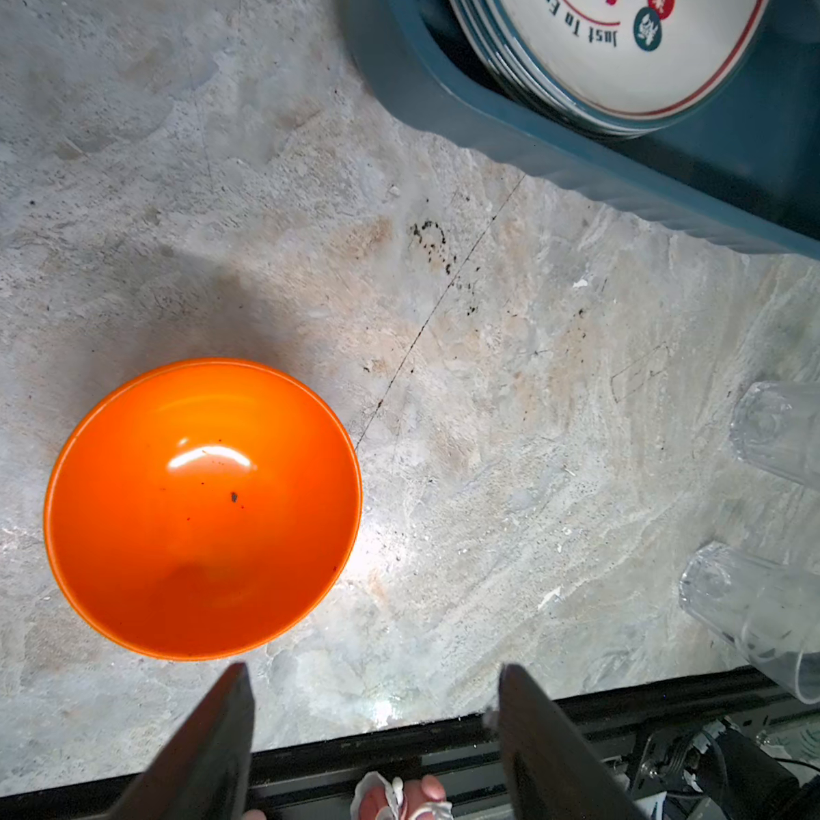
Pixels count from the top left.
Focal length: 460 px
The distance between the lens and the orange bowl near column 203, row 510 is 22.0 cm.
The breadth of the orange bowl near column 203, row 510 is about 11.3 cm.
